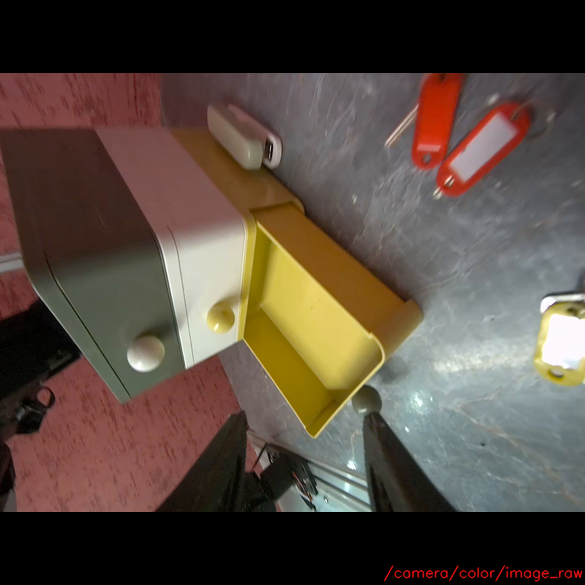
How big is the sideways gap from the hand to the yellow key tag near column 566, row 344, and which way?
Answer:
145 mm right
